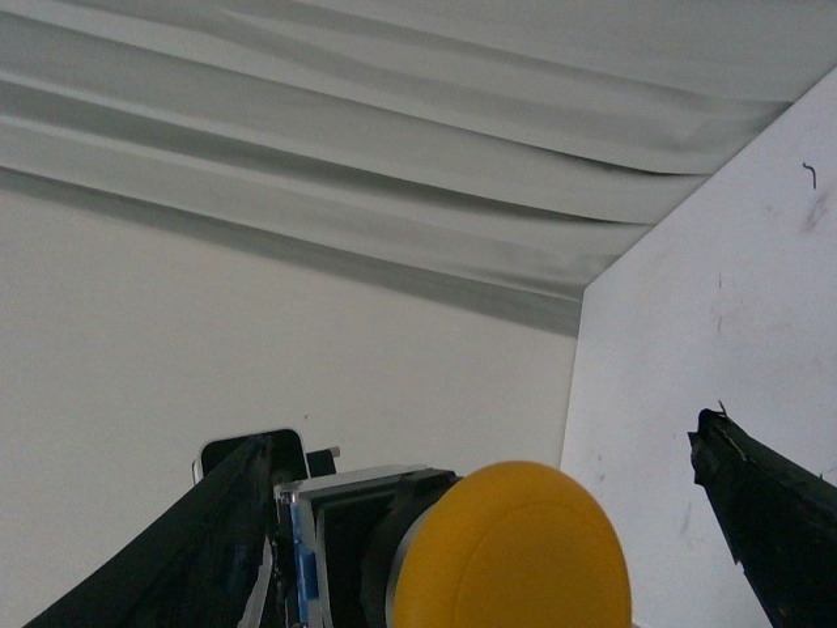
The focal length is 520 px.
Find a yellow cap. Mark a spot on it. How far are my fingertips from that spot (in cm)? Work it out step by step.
Where the fingertips would meet: at (460, 437), depth ≈ 10.0 cm
Yellow cap: at (515, 548), depth ≈ 7.4 cm
Ahead = object depth - fingertip depth = 7.4 - 10.0 = -2.6 cm
Right of the fingertips ≈ 0.6 cm
Down from the fingertips ≈ 1.0 cm
Total distance = √(ahead² + right² + down²) = √((-2.6)² + 0.6² + 1.0²) = 2.8 cm
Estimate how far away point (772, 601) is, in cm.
8.1
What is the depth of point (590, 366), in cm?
82.3
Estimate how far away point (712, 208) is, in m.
0.576
